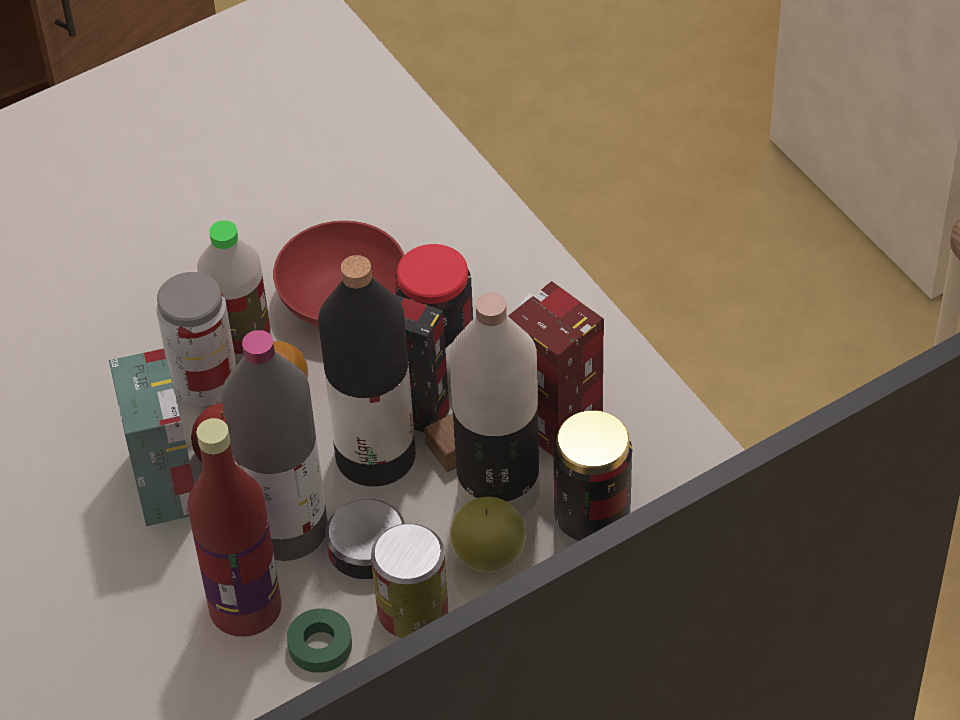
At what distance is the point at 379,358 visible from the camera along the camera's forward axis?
2523 millimetres

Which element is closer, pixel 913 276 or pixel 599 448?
pixel 599 448

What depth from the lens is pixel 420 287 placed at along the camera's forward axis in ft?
8.93

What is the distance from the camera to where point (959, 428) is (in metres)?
2.25

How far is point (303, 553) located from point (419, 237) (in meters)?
0.46

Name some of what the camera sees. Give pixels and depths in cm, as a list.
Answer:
- box (563, 357): 257.1 cm
- jar (195, 337): 266.4 cm

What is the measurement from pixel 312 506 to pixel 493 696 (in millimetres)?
539

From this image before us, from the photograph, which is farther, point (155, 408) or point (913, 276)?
point (913, 276)

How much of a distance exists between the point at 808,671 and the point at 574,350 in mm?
415

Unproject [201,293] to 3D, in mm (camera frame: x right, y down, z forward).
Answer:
(-298, -71, 2667)

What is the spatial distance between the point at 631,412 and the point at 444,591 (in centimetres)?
34.0

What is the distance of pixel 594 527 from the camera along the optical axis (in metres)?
2.60

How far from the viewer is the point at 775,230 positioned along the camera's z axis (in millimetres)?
4021

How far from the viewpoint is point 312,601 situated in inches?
102.23

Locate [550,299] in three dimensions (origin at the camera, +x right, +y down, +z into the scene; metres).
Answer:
(0.074, -0.063, 2.607)

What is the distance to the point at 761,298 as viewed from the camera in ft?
12.90

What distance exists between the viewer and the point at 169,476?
2607 millimetres

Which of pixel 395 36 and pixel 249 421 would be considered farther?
pixel 395 36
